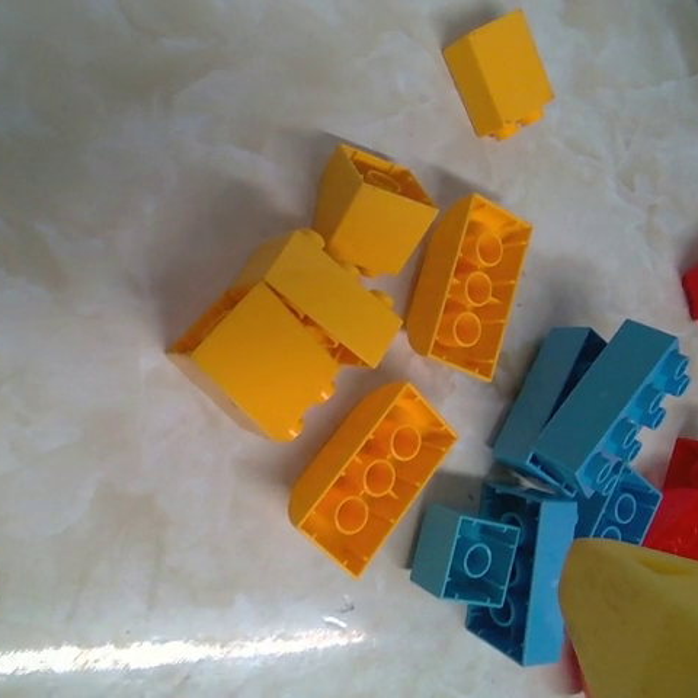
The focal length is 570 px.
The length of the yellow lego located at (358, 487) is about 6.3 cm.
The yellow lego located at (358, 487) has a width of 3.6 cm.
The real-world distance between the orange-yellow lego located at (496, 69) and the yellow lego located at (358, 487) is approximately 17.0 cm.
